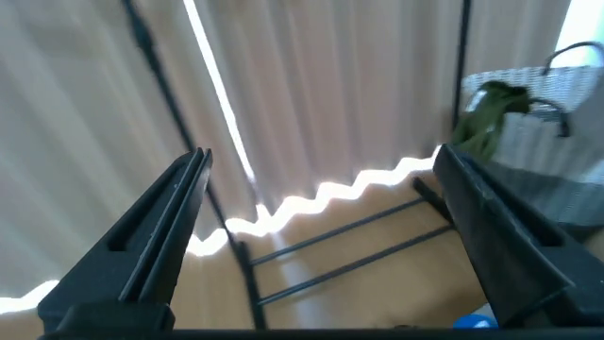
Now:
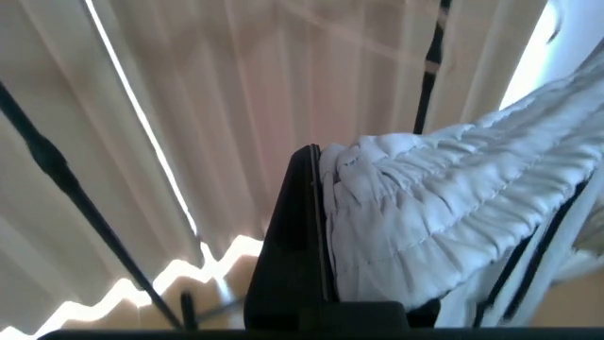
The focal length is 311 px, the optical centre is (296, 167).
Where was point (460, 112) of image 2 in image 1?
[511, 58]
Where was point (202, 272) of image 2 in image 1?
[256, 226]
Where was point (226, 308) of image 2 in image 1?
[279, 256]
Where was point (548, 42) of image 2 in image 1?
out of view
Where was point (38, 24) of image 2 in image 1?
out of view
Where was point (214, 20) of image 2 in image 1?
out of view
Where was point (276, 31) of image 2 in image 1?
out of view
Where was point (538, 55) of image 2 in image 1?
out of view
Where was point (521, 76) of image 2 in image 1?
[578, 15]
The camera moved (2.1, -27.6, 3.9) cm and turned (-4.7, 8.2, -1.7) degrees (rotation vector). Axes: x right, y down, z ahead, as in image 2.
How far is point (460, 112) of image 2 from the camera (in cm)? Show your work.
Same point in image 1: (511, 58)
Lens distortion: small
With the camera's turn undone = (511, 58) rotated by (4.7, -8.2, 1.7) degrees = (459, 45)
Shift in y = 45 - 112 = -67 px
Pixels from centre = 45 - 167 = -122 px
Depth = (focal length · move down - pixels from centre · move ahead) / shift = (311 · (-27.6) - (-122) · 3.9) / (-67) = (-8583.6 - (-475.8)) / (-67) = -8107.8 / (-67) = 121.0 cm
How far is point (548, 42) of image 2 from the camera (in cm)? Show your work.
Same point in image 1: out of view, so can't triangulate
Depth by eye ≈ 105.3 cm
